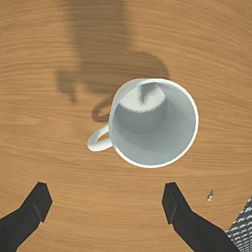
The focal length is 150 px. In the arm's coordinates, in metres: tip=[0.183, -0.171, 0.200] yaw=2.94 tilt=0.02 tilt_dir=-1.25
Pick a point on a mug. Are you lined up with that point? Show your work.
Mug: at (149, 123)
Where the gripper would land: (111, 131)
Offset right in the image ≈ 0.059 m
Offset up in the image ≈ 0.013 m
Image right, in the arm's axes = (cos(yaw), sin(yaw)) = (cos(2.94), sin(2.94)) = (-0.980, 0.200)
Image up, in the arm's axes = (-sin(yaw), cos(yaw)) = (-0.200, -0.980)
Move = offset right * image right + offset up * image up = 0.059 * (-0.980, 0.200) + 0.013 * (-0.200, -0.980) = (-0.060, -0.001) m
Goal = tip + move = (0.183, -0.171) + (-0.060, -0.001) = (0.123, -0.172) m
Distance to move = sqrt((-0.060)^2 + (-0.001)^2) = 0.060 m
Lined up (within 0.02 m)? 0.060 >= 0.02, so no
